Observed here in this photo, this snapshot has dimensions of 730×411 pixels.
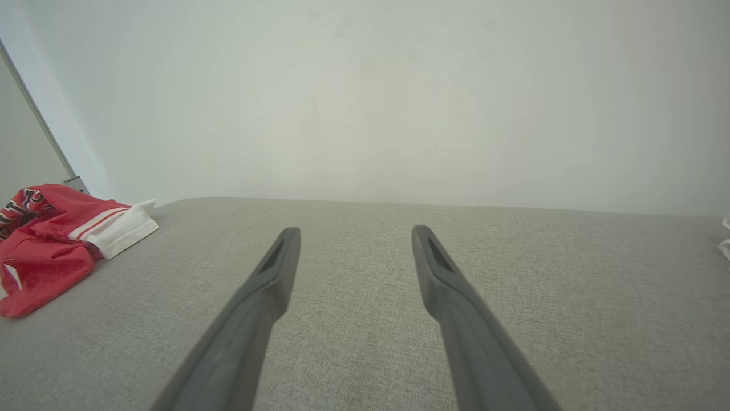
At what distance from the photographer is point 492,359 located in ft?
0.202

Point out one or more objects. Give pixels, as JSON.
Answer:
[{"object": "garment", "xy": [46, 252]}]

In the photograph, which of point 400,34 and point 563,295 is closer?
point 563,295

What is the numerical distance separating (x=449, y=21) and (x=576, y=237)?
1.176ft

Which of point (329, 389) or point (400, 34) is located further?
point (400, 34)

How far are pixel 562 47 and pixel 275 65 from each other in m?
0.487

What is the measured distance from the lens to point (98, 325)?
0.257 m

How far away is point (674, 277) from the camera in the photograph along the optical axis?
0.694 feet

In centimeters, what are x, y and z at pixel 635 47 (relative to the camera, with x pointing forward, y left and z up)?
(34.8, -35.5, 23.8)

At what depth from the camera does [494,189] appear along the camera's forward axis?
50.0 cm

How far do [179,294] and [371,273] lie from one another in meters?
0.195

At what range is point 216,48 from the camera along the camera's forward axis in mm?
569

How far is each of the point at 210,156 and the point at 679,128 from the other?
909mm

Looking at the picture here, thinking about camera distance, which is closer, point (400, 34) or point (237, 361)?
point (237, 361)

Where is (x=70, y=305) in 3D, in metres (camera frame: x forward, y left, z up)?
(0.289, 0.328, -0.088)

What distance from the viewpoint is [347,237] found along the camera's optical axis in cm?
32.6

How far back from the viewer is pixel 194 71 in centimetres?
61.4

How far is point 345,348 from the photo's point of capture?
0.197 m
